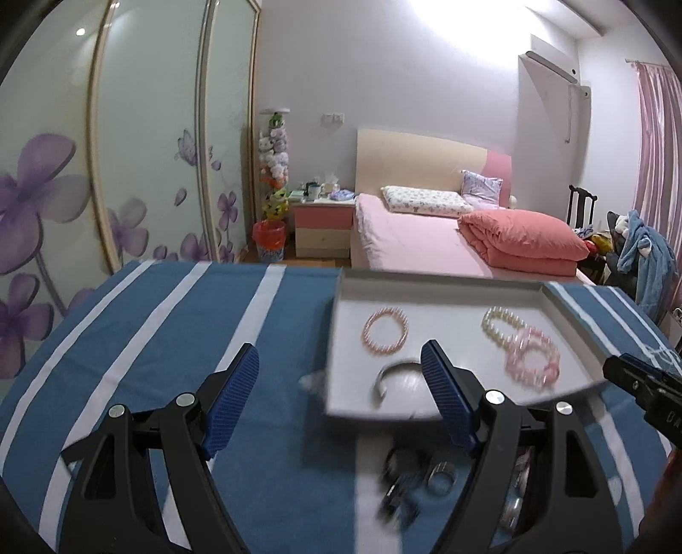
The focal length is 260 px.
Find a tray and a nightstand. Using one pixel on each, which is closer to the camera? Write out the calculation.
Tray: at (443, 308), depth: about 31.7 cm
Nightstand: at (323, 223), depth: about 194.1 cm
Depths: 31.7 < 194.1
Closer: tray
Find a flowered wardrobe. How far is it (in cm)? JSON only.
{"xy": [174, 177], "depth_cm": 99.9}
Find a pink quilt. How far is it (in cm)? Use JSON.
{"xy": [410, 243], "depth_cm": 130.3}
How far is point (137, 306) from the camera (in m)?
0.283
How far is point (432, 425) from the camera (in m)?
0.158
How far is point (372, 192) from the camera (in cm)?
208.1
